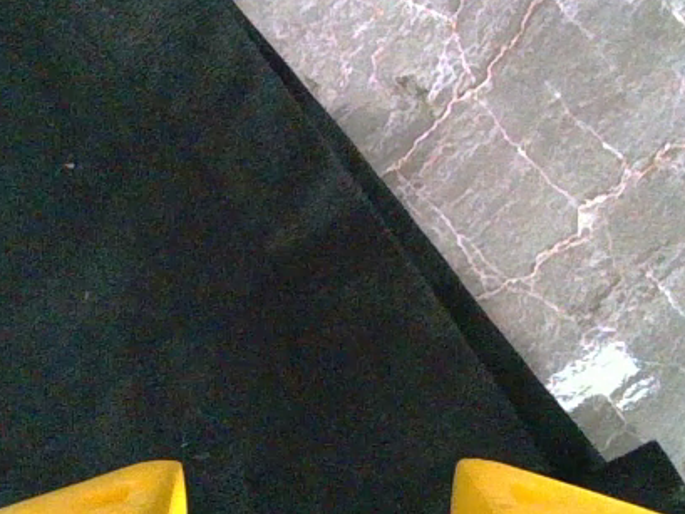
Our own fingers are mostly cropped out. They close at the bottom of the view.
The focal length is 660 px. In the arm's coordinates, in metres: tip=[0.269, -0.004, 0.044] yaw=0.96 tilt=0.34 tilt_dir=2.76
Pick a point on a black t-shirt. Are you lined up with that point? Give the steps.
Black t-shirt: at (76, 216)
Where the gripper would land: (331, 413)
Error right in the image ≈ -0.047 m
Error up in the image ≈ 0.037 m
Image right, in the arm's axes = (cos(yaw), sin(yaw)) = (cos(0.96), sin(0.96)) = (0.574, 0.819)
Image up, in the arm's axes = (-sin(yaw), cos(yaw)) = (-0.819, 0.574)
Move = error right × image right + error up × image up = -0.047 × (0.574, 0.819) + 0.037 × (-0.819, 0.574) = (-0.057, -0.017) m
Target = tip + move = (0.269, -0.004) + (-0.057, -0.017) = (0.212, -0.021) m
Length of the move = √((-0.057)² + (-0.017)²) = 0.059 m
Lined up (within 0.02 m)? 0.059 ≥ 0.02, so no
